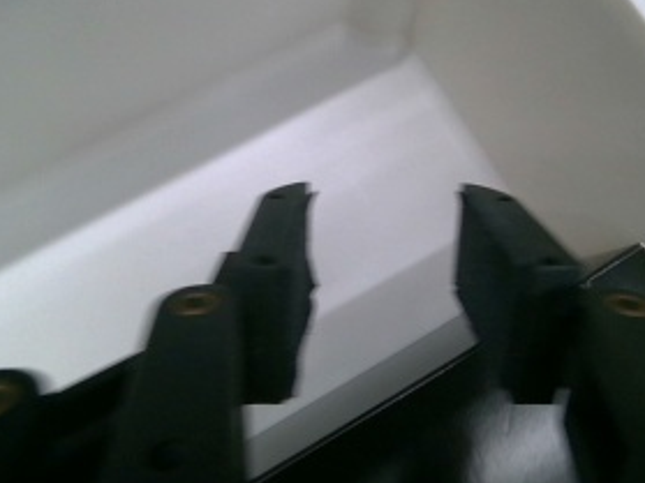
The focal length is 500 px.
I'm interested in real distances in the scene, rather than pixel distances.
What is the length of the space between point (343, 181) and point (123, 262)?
0.075 metres

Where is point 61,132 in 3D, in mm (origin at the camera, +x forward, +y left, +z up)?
(153, 78, 33)

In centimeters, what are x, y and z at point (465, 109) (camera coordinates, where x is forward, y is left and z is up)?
(16.1, -4.7, 4.3)

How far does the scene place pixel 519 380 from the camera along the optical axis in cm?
8.1

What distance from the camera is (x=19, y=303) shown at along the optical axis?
6.34 inches

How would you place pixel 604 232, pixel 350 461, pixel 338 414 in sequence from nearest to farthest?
pixel 350 461, pixel 604 232, pixel 338 414

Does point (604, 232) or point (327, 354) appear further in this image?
point (327, 354)

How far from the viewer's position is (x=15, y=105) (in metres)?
0.136

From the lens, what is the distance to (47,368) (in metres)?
0.158

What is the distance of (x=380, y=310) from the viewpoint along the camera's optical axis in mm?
159

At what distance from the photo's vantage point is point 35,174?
163 mm

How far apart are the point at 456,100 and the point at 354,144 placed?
3.7 centimetres

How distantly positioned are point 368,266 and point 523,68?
7.4 cm

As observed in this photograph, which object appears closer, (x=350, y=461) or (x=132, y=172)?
(x=350, y=461)

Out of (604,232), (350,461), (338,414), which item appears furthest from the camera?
(338,414)

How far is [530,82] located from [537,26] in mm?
16

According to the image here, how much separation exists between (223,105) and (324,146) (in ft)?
0.121

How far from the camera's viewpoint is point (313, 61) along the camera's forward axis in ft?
0.565

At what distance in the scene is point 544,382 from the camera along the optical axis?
8.1 centimetres

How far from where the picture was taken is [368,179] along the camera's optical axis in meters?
0.166

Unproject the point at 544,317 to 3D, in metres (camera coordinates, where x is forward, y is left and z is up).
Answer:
(0.076, -0.034, -0.012)

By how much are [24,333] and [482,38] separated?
162mm

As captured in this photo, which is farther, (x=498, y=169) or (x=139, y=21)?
(x=498, y=169)
